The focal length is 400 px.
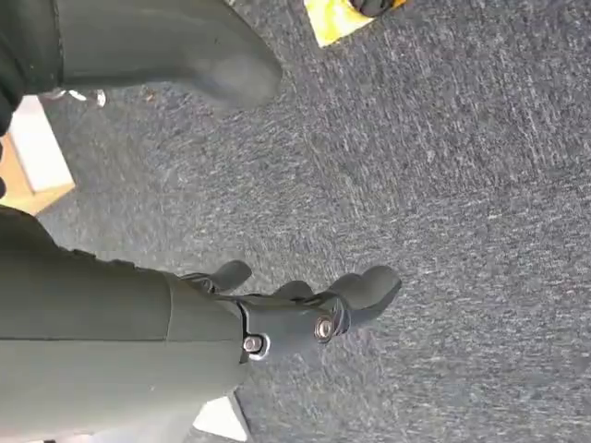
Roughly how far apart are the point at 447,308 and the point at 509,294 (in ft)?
0.301

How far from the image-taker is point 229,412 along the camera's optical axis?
97.4 cm

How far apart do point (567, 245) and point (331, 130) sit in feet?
1.192

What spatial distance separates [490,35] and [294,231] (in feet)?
1.390

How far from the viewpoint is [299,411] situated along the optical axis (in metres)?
0.863

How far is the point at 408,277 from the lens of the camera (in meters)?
0.641

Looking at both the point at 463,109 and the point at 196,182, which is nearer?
the point at 463,109

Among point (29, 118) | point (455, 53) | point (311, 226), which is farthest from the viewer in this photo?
point (29, 118)

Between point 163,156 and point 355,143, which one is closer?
point 355,143

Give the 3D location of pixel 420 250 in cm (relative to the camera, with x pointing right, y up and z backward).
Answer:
(19.3, -4.5, -61.8)

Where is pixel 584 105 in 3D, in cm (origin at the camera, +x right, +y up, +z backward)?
(33.5, 13.4, -46.4)

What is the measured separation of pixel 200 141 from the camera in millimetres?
799

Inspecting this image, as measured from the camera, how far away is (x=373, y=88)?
0.591m

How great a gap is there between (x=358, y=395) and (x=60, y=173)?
37.25 inches

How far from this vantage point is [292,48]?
25.26 inches

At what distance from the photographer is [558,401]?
1.864ft

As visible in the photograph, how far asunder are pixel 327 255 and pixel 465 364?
28.1 centimetres

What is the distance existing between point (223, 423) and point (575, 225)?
2.921ft

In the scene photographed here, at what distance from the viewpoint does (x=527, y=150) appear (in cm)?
50.7

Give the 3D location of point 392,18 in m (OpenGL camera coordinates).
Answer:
(0.134, 0.279, -0.551)

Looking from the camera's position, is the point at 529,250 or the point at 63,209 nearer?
the point at 529,250

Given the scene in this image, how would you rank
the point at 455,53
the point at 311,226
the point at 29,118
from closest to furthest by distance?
the point at 455,53 < the point at 311,226 < the point at 29,118

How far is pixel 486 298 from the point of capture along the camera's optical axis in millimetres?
585
